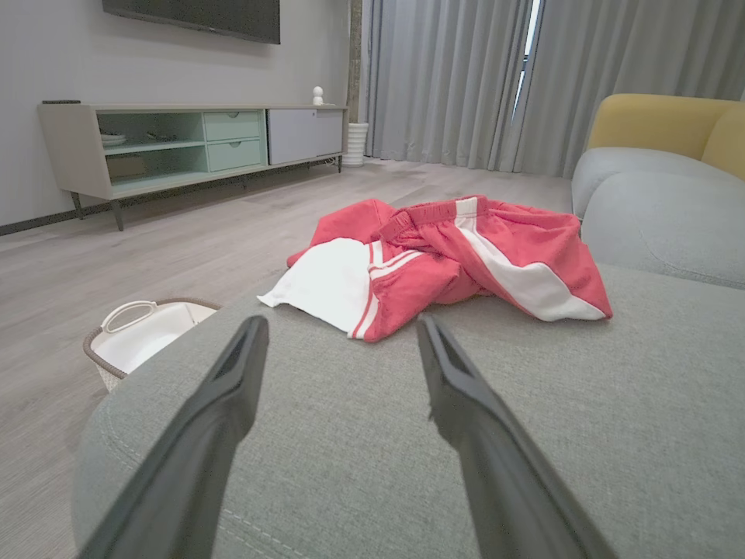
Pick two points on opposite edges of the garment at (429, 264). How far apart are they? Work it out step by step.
Actual size ~ 28.3 cm
Opposite edges: (280, 279), (587, 249)
Size in the image = sqrt((587 - 280)**2 + (279 - 249)**2) = 308 px
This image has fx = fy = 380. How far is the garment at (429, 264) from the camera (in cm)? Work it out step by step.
Depth = focal length * actual size / size in the image = 380 * 28.3 / 308 = 34.9 cm
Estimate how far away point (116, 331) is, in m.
0.736
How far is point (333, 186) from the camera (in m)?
2.617
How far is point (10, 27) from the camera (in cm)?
138.0
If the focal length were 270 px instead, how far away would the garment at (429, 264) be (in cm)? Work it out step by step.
Depth = focal length * actual size / size in the image = 270 * 28.3 / 308 = 24.8 cm
